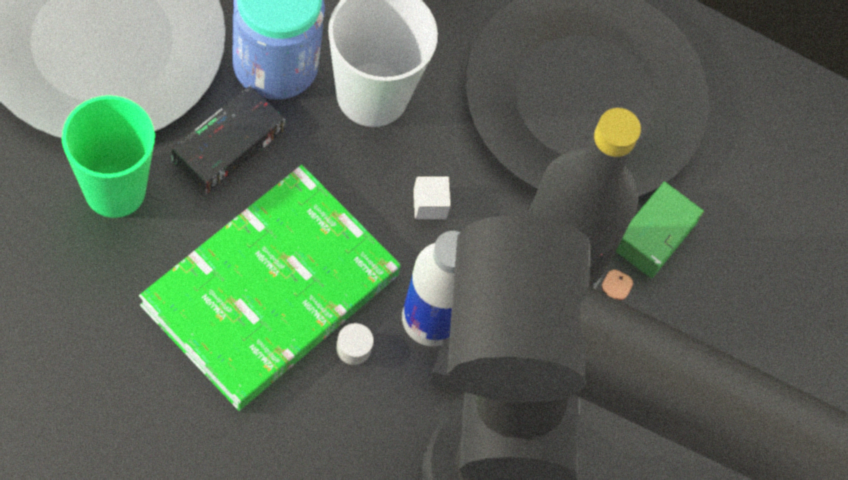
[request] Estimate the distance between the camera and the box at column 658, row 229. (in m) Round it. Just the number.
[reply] 1.6
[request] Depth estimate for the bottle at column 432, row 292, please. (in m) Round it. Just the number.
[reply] 1.4
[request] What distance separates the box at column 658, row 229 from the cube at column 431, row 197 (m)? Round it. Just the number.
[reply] 0.2
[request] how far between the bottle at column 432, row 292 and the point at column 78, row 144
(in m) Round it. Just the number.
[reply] 0.3
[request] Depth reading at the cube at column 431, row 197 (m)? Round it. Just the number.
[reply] 1.5
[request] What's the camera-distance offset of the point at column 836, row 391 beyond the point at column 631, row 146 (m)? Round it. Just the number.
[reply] 0.3
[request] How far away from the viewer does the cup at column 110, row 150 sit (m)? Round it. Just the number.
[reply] 1.5
